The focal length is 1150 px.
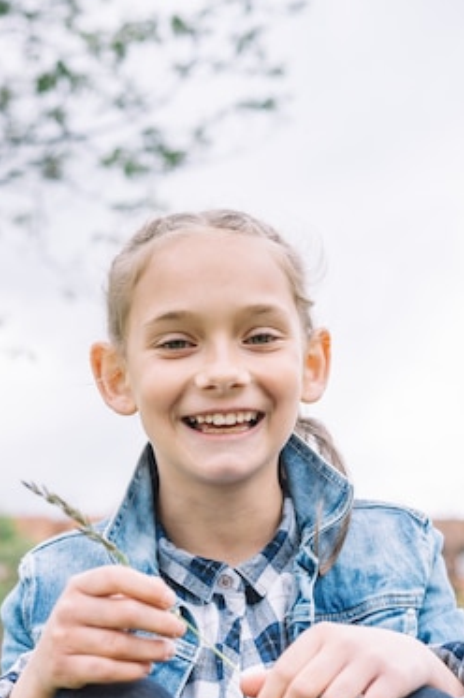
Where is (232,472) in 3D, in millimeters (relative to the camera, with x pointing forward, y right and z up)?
(1793, 2, -193)

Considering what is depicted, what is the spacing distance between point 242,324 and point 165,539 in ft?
1.25

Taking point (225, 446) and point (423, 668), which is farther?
point (225, 446)

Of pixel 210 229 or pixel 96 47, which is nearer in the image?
pixel 210 229

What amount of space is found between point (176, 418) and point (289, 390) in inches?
7.2

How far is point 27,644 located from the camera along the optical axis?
1.82 m

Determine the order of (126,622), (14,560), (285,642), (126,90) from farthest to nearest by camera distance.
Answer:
(14,560) → (126,90) → (285,642) → (126,622)

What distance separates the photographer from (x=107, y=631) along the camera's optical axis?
1316 mm

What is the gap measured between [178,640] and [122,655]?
0.38m

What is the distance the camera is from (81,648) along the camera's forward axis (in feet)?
4.30

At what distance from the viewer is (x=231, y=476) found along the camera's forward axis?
179 cm

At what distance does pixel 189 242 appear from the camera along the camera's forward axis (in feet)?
6.20

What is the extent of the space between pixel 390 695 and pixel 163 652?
0.27m

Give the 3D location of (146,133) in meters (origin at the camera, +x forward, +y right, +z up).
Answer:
(6.75, -0.49, 1.24)

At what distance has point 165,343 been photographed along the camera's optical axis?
185 centimetres

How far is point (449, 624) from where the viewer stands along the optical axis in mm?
1820

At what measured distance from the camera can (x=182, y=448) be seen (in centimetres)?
181

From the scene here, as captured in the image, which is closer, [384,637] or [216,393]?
[384,637]

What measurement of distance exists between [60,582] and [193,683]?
281 mm

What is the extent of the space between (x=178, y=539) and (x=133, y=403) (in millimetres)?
254

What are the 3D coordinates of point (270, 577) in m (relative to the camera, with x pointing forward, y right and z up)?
(1.84, 0.06, -0.37)

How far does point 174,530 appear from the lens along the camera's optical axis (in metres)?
1.91

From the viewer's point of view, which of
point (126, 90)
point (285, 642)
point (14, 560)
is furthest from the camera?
point (14, 560)
